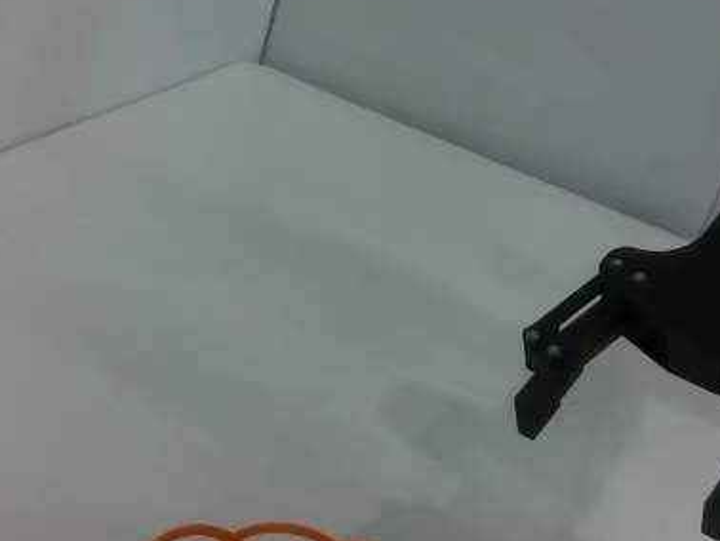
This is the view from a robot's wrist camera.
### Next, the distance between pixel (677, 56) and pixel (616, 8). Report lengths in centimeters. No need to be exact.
6 centimeters

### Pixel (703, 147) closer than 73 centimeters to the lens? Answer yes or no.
no

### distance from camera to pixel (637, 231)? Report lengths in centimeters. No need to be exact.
93 centimeters

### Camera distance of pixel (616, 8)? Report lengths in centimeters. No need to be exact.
93 centimeters

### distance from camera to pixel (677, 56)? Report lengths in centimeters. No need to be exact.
92 centimeters

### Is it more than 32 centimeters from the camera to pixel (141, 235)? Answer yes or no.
yes

